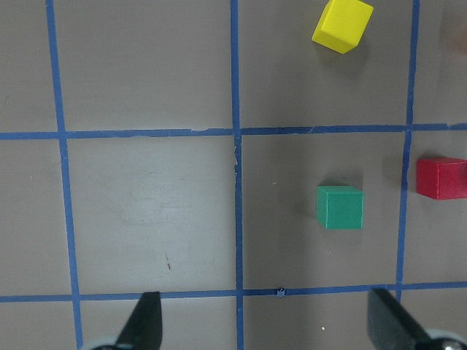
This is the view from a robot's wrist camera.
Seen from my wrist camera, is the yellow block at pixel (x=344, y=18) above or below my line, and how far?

Up 218 millimeters

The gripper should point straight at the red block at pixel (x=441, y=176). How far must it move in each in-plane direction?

Right 255 millimeters; up 27 millimeters

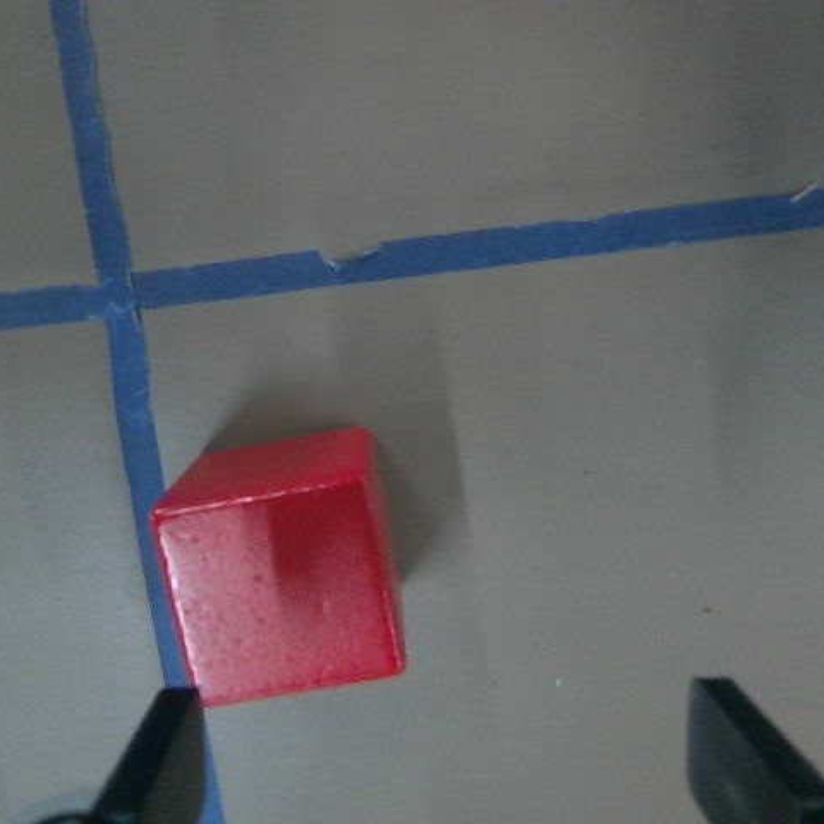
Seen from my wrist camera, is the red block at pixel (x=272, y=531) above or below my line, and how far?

Up 31 millimeters

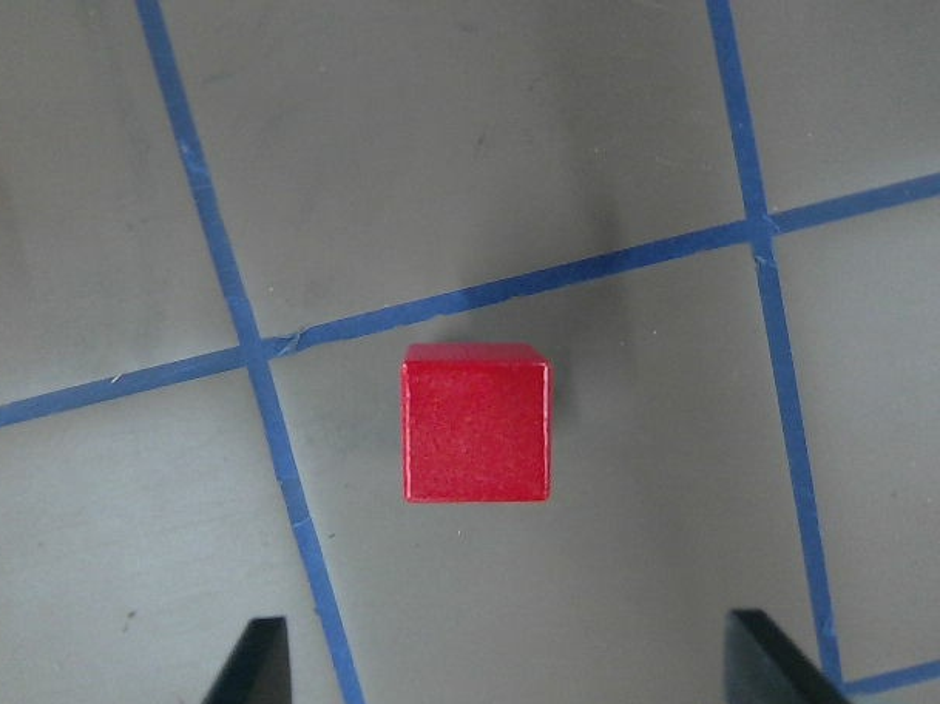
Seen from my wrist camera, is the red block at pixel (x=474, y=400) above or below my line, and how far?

Up 41 millimeters

